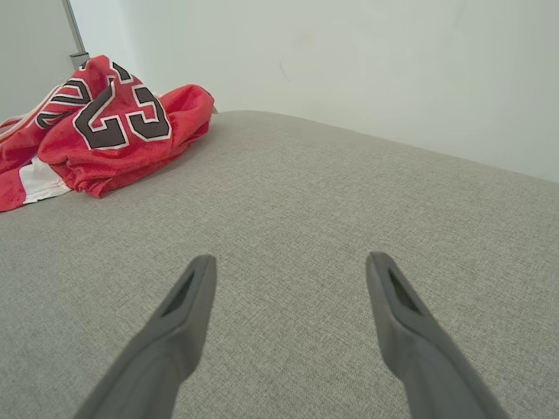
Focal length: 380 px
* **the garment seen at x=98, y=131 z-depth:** 14 inches
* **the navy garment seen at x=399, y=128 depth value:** not found
